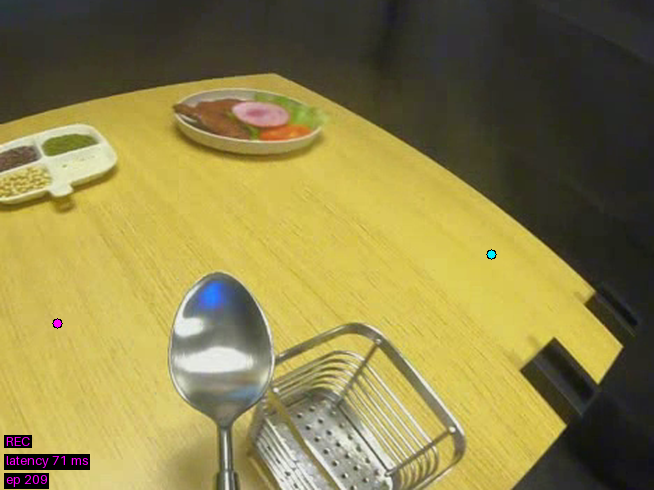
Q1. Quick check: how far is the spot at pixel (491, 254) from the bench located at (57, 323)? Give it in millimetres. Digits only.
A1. 439

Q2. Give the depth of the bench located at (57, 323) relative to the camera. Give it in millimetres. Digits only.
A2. 296

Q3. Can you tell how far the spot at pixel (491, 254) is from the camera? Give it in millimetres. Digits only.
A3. 488

